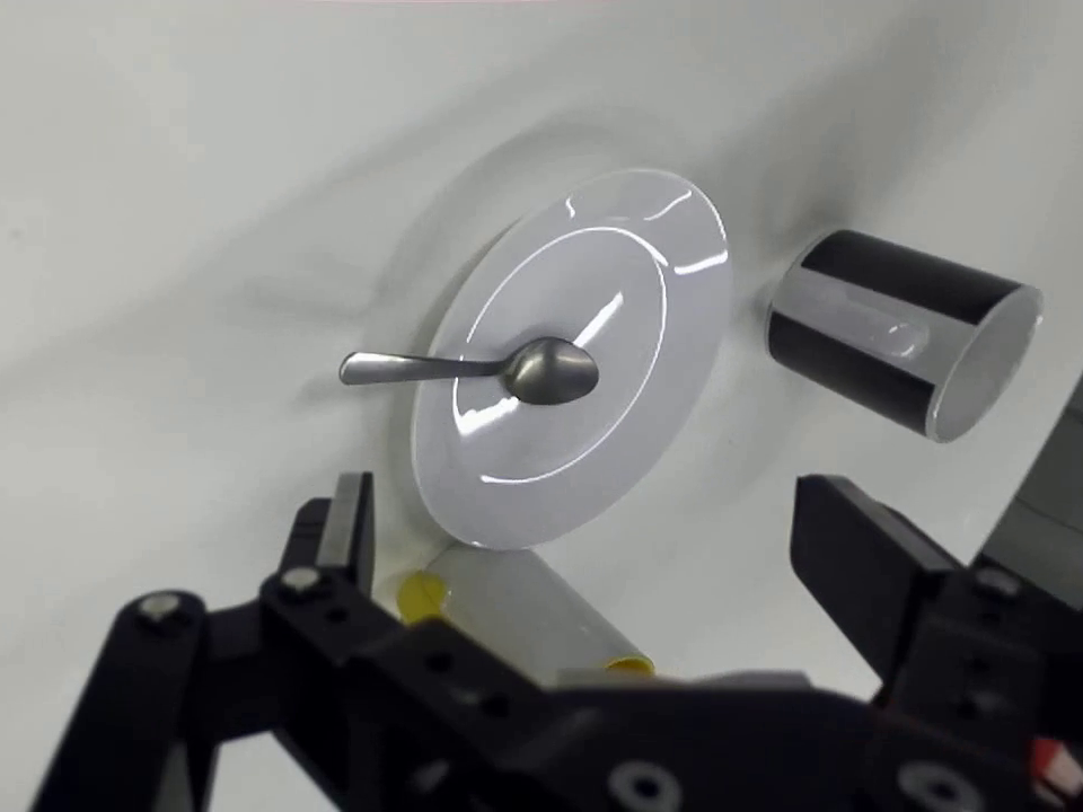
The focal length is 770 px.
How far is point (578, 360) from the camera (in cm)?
35.3
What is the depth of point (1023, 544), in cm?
224.1
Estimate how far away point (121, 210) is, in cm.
22.7
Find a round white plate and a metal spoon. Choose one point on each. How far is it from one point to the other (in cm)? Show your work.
Round white plate: pixel (602, 274), depth ≈ 34.8 cm
Metal spoon: pixel (547, 373), depth ≈ 34.6 cm
Gap in the image plane ≈ 5.2 cm
Depth gap = 34.8 - 34.6 = 0.2 cm
Straight-line distance = √(gap in the image plane² + depth gap²) = √(5.2² + 0.2²) = 5.2 cm
